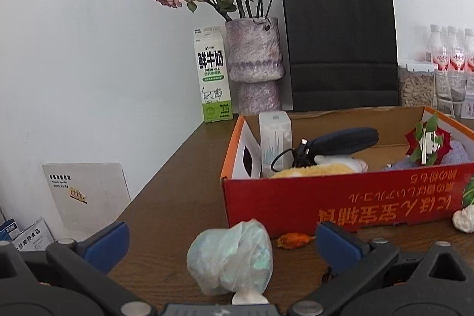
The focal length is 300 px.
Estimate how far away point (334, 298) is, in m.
0.062
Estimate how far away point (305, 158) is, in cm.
37.5
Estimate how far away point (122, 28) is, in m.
0.800
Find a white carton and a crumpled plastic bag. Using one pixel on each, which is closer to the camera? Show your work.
White carton: at (275, 140), depth ~ 38.0 cm
Crumpled plastic bag: at (230, 258), depth ~ 20.6 cm
Compare the depths: 20.6 < 38.0
Answer: crumpled plastic bag
